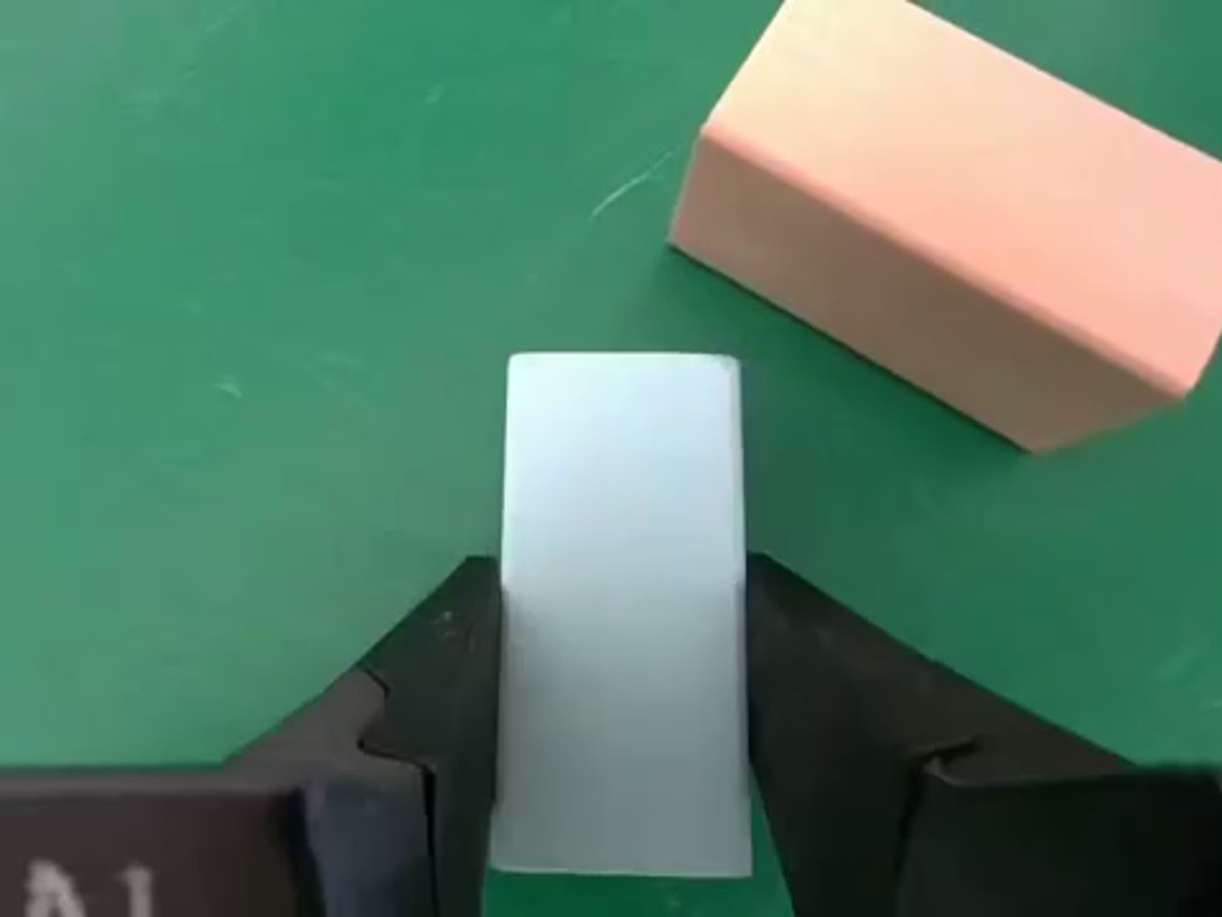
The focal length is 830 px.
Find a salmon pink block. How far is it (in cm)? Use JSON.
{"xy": [973, 217], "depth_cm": 9.2}
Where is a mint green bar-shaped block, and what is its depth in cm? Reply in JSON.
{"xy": [622, 561], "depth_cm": 9.7}
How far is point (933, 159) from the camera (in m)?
0.09
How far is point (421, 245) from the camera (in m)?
0.12
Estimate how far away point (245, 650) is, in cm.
10.6
